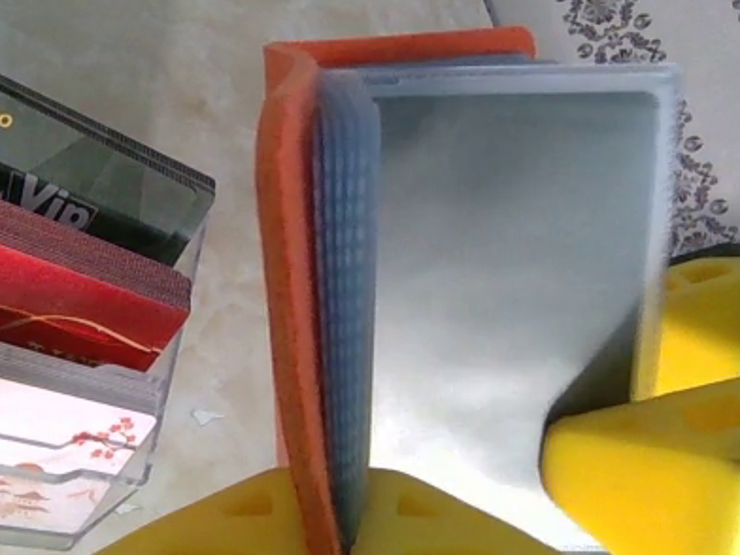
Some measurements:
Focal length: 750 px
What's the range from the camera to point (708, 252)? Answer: About 19.9 centimetres
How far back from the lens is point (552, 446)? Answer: About 13.9 centimetres
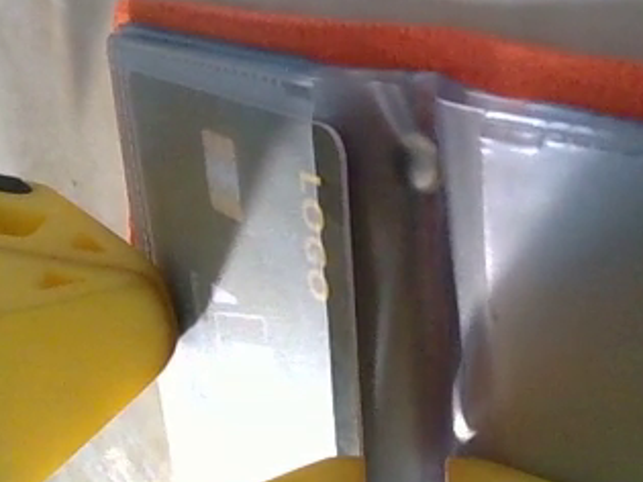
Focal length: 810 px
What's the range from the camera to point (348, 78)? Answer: About 8.4 centimetres
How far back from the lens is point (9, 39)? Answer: About 18.2 centimetres
